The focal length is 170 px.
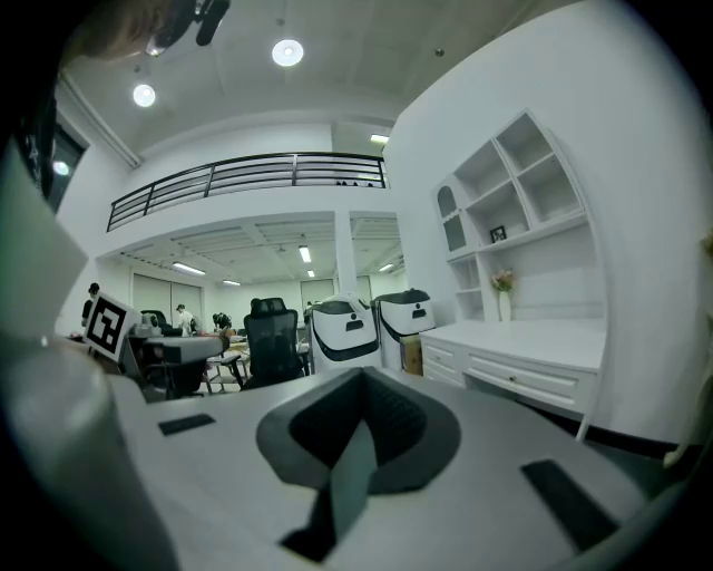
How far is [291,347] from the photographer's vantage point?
144.9cm

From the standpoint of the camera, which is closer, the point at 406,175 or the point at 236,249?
the point at 406,175

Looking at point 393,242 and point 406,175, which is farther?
point 393,242

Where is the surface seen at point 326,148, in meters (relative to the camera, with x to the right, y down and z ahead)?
(-0.699, -2.698, 2.795)

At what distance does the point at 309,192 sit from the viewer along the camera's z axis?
221.9 cm

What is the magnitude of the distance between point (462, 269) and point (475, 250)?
0.311 metres

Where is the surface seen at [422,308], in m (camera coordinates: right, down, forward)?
(0.601, 0.239, 1.605)

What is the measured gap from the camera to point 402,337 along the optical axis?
1.360 metres

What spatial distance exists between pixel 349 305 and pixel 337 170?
2.475m

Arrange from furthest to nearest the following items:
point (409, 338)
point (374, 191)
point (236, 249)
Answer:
point (236, 249), point (374, 191), point (409, 338)

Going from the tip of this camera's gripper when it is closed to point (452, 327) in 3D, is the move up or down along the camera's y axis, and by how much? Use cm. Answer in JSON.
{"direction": "down", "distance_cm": 26.0}

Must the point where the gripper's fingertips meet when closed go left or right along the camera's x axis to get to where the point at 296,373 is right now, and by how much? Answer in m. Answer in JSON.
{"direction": "left", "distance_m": 0.578}

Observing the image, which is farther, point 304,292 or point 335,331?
point 304,292

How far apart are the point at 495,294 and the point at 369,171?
2862mm

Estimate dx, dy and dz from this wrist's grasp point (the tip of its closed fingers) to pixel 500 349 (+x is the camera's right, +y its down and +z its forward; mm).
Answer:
(586, 220, 453)

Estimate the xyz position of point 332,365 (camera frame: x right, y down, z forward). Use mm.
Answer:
(-237, 652, 1268)

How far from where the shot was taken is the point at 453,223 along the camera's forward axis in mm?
1146

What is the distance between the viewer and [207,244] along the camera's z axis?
2860 millimetres

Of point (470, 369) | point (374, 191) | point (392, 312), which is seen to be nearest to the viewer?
point (470, 369)

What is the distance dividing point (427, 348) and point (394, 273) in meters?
6.096

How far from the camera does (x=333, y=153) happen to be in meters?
2.583

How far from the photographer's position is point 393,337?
1.554 m

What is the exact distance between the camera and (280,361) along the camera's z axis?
1.380m

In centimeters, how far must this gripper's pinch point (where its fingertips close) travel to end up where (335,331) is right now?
129.1

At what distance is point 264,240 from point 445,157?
3455 mm

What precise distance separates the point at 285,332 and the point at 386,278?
587.2 cm

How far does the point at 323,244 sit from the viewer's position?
406.0 centimetres
